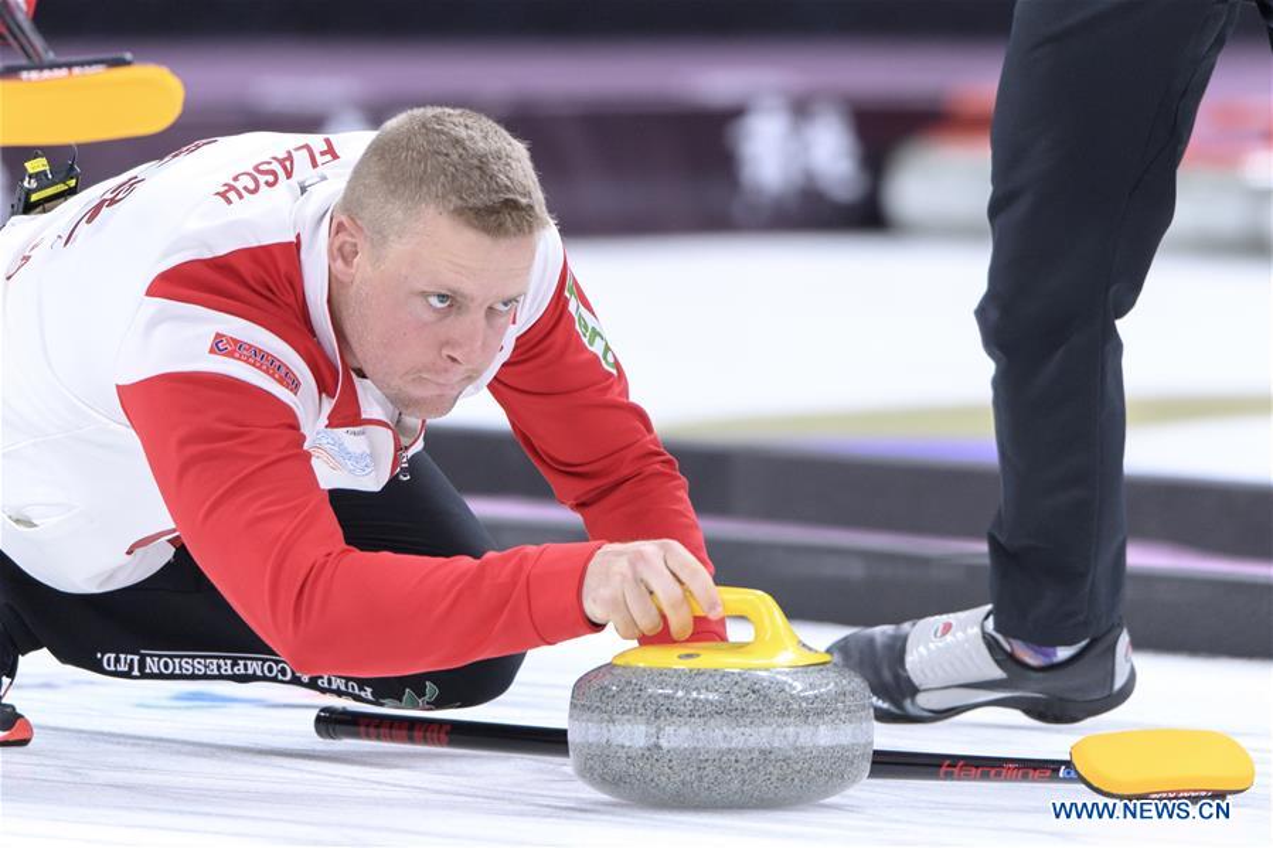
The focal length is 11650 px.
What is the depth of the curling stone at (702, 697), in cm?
1093.5
